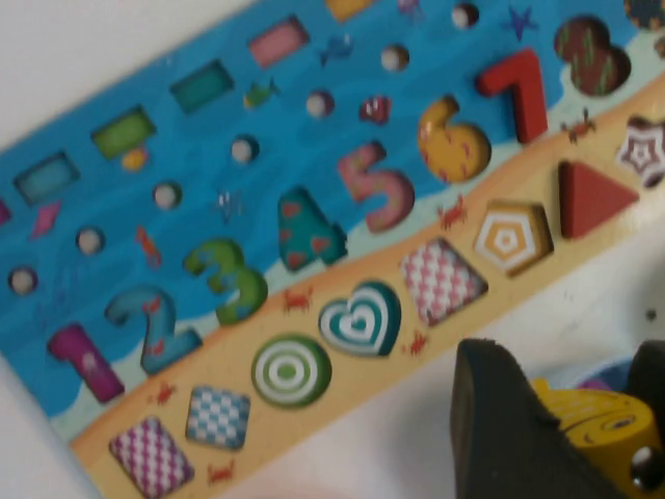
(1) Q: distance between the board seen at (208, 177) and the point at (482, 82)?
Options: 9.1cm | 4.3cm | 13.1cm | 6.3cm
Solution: 13.1cm
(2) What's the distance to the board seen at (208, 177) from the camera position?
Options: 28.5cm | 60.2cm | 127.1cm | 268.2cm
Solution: 28.5cm
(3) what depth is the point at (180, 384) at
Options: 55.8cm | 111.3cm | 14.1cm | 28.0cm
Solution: 28.0cm
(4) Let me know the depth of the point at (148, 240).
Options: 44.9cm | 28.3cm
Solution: 28.3cm
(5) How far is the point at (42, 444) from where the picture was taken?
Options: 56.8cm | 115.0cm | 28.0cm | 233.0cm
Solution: 28.0cm
